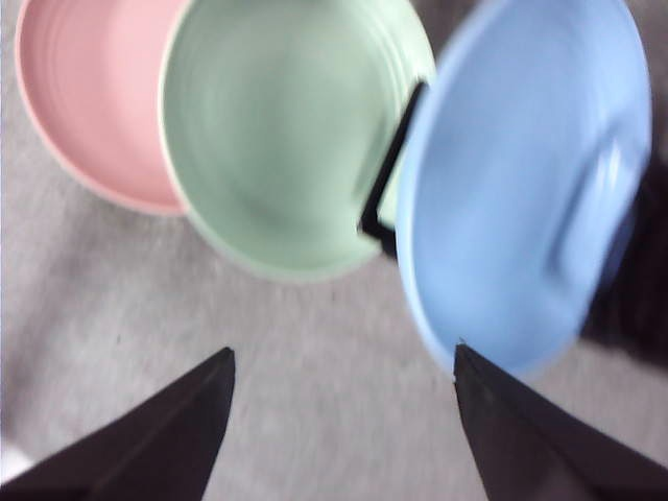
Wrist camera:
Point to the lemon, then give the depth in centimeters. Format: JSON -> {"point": null, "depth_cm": null}
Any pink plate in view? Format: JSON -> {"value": true}
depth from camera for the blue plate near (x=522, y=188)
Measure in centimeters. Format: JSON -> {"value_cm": 26.5}
